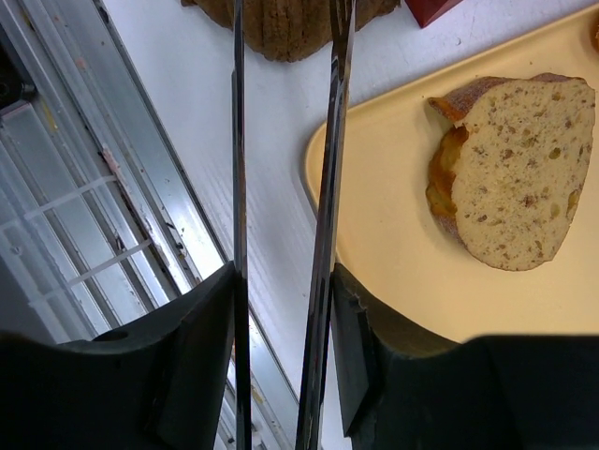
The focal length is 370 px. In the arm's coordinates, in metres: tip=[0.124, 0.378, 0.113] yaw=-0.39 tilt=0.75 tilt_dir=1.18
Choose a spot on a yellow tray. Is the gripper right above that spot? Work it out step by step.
Yellow tray: pixel (393, 272)
Going straight down, the gripper lands at: (289, 235)
Offset right in the image ≈ 0.070 m
Offset up in the image ≈ -0.024 m
Image right, in the arm's axes = (cos(yaw), sin(yaw)) = (cos(-0.39), sin(-0.39)) = (0.925, -0.380)
Image up, in the arm's axes = (-sin(yaw), cos(yaw)) = (0.380, 0.925)
Move = offset right · image right + offset up · image up = 0.070 · (0.925, -0.380) + (-0.024) · (0.380, 0.925) = (0.056, -0.049) m
Target = tip + move = (0.124, 0.378) + (0.056, -0.049) = (0.180, 0.329) m
Length of the move = √(0.056² + (-0.049)²) = 0.074 m
Lined up (within 0.02 m)? 0.074 ≥ 0.02, so no
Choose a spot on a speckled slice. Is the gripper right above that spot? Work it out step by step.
Speckled slice: pixel (510, 170)
Going straight down, the gripper lands at: (289, 235)
Offset right in the image ≈ 0.129 m
Offset up in the image ≈ 0.044 m
Image right, in the arm's axes = (cos(yaw), sin(yaw)) = (cos(-0.39), sin(-0.39)) = (0.925, -0.380)
Image up, in the arm's axes = (-sin(yaw), cos(yaw)) = (0.380, 0.925)
Move = offset right · image right + offset up · image up = 0.129 · (0.925, -0.380) + 0.044 · (0.380, 0.925) = (0.136, -0.008) m
Target = tip + move = (0.124, 0.378) + (0.136, -0.008) = (0.260, 0.370) m
Length of the move = √(0.136² + (-0.008)²) = 0.136 m
Lined up (within 0.02 m)? 0.136 ≥ 0.02, so no
